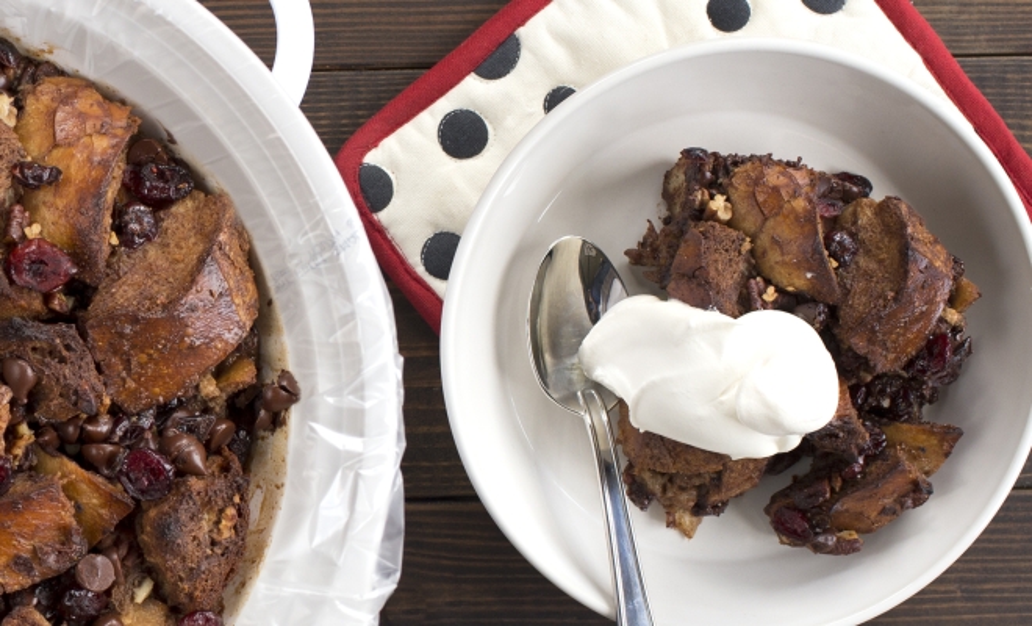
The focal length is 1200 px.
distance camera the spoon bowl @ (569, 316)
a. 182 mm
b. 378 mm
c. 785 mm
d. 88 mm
b

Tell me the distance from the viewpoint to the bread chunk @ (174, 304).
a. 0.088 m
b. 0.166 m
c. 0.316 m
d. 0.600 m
c

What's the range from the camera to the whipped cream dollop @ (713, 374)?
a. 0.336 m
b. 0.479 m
a

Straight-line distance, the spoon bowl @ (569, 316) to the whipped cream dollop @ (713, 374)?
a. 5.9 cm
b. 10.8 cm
a

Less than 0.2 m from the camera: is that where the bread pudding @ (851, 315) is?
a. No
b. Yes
a

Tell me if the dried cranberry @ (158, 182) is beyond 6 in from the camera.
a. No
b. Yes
b

